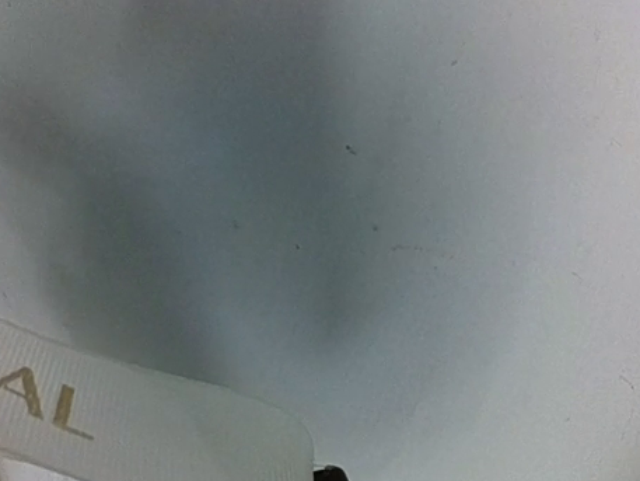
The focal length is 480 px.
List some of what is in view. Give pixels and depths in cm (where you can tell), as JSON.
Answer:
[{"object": "lettered ribbon", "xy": [84, 425]}, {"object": "bare table", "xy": [461, 187], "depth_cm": 11.7}]

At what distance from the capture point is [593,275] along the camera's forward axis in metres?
0.133

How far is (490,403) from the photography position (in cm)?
12.8

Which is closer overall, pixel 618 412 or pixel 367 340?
pixel 367 340

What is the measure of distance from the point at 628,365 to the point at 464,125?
10.8 cm

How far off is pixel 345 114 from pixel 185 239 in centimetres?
4.5

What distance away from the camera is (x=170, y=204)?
0.327 ft

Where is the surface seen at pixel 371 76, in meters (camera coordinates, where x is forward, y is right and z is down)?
(0.108, 0.012, -0.038)

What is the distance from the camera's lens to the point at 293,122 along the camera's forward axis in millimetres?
105

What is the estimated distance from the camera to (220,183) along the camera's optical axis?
0.102 metres

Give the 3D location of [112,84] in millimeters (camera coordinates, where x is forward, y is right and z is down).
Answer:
(93, -44, -33)

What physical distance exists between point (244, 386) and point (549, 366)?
91 millimetres

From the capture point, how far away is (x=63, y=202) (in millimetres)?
93

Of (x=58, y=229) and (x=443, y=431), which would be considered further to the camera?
(x=443, y=431)

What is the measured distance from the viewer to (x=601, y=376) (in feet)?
0.462

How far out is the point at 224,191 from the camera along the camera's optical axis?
0.102m

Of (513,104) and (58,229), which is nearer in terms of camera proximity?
(58,229)

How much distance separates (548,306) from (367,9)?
9.5 cm
